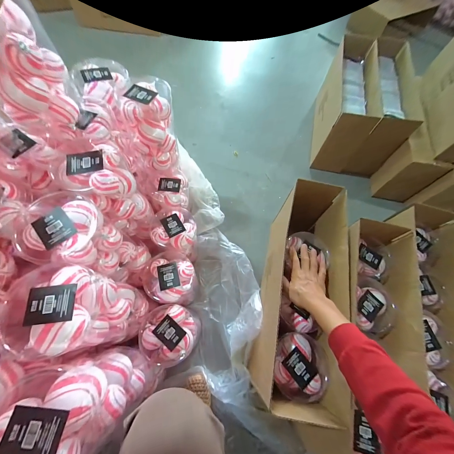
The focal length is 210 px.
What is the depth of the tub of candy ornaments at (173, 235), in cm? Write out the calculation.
Endpoints: (182, 208), (182, 255)
True size ≈ 13.6 cm
Apparent size = 255 - 208 = 47 px
Distance = focal length × true size / apparent size = 210 × 13.6 / 47 = 60.8 cm
